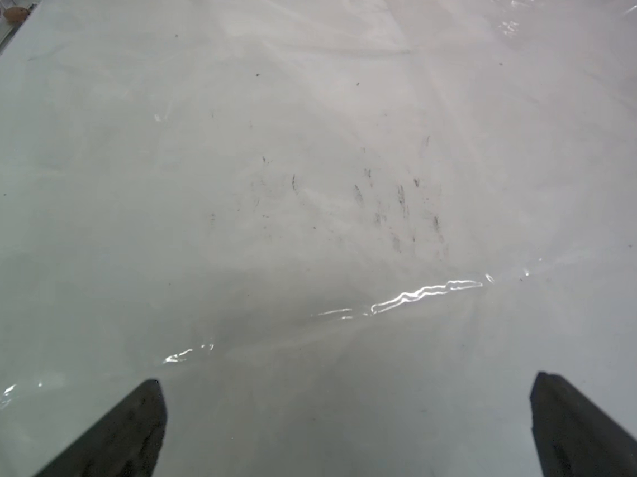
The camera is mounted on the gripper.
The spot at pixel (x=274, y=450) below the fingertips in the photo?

Yes.

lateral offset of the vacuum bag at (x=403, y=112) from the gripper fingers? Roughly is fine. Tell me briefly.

Something like 0.03 m right.

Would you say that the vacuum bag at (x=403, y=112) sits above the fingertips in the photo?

Yes.

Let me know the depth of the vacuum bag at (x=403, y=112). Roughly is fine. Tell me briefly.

Somewhere near 0.26 m.

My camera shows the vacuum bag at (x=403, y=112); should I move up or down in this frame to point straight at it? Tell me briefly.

That's a move up.

